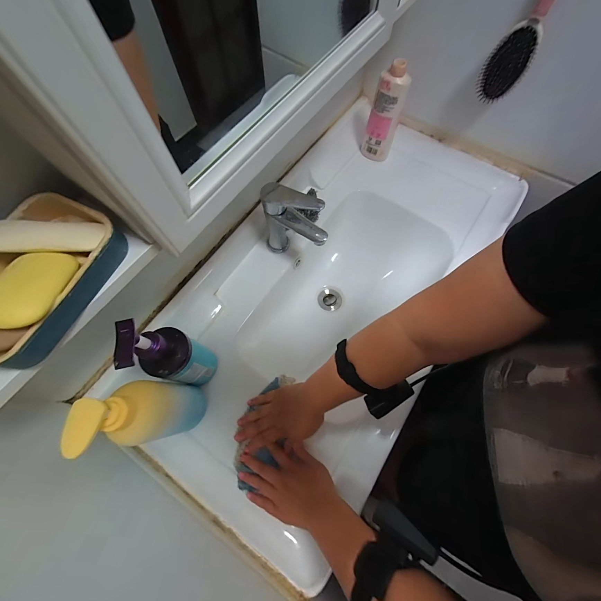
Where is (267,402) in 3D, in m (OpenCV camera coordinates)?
(-0.056, 0.175, 0.472)

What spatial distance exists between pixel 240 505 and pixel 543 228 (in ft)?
1.714

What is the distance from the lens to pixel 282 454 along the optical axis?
0.438m

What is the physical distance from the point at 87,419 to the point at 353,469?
375 millimetres

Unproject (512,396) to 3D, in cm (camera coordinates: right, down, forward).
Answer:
(18.9, 8.6, 24.4)

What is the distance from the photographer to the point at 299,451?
443 millimetres

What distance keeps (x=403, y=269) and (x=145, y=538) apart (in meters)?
0.624

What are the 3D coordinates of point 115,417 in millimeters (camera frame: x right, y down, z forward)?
(-199, 126, 295)

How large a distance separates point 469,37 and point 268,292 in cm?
64.1

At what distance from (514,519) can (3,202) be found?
489 mm

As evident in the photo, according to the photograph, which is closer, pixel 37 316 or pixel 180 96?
pixel 37 316

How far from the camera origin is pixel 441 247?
1.955 ft

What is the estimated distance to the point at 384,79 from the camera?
1.780ft

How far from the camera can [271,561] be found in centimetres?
38.6

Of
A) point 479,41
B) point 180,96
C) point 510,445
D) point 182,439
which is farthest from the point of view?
point 180,96

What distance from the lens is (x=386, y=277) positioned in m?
0.638

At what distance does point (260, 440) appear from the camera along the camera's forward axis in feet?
1.500

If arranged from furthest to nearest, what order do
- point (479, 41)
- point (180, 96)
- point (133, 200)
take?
point (180, 96), point (479, 41), point (133, 200)

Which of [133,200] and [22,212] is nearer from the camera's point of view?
[133,200]

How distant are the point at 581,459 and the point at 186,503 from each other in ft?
1.510

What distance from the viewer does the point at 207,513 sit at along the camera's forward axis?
404 mm

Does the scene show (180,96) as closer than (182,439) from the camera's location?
No

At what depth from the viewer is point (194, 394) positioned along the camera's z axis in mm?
441
